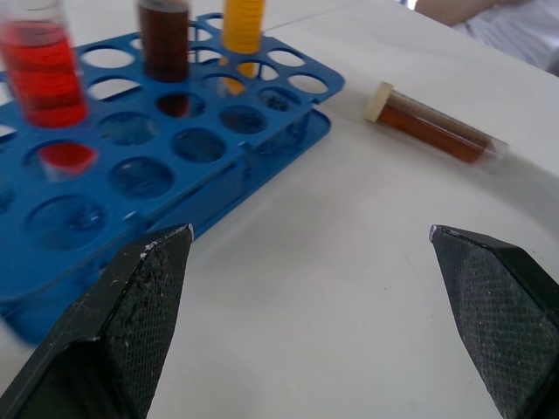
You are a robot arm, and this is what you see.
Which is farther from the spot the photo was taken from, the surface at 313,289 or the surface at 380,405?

the surface at 313,289

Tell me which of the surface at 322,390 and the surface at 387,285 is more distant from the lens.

the surface at 387,285

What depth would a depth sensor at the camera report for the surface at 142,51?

19.6 cm

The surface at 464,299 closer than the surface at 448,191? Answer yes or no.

yes

